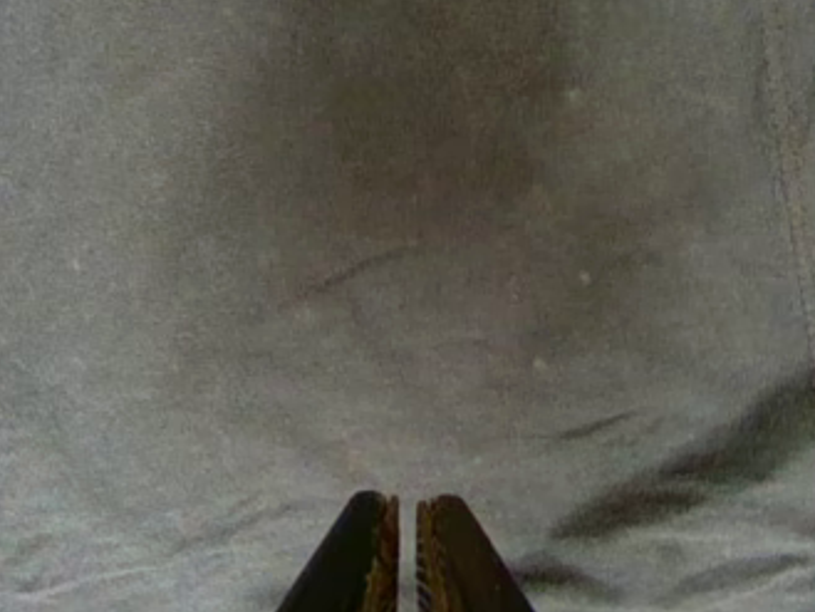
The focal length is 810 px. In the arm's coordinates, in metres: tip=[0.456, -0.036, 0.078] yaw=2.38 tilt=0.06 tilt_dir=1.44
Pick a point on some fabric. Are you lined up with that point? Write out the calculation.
Fabric: at (253, 157)
Going straight down, the gripper lands at: (392, 226)
Error right in the picture ≈ -0.028 m
Error up in the picture ≈ 0.015 m
Picture right, in the arm's axes = (cos(yaw), sin(yaw)) = (cos(2.38), sin(2.38)) = (-0.724, 0.690)
Picture up, in the arm's axes = (-sin(yaw), cos(yaw)) = (-0.690, -0.724)
Move = error right * picture right + error up * picture up = -0.028 * (-0.724, 0.690) + 0.015 * (-0.690, -0.724) = (0.010, -0.030) m
Goal = tip + move = (0.456, -0.036) + (0.010, -0.030) = (0.466, -0.066) m
Length of the move = sqrt(0.010^2 + (-0.030)^2) = 0.032 m
Lined up (within 0.02 m)? 0.032 >= 0.02, so no
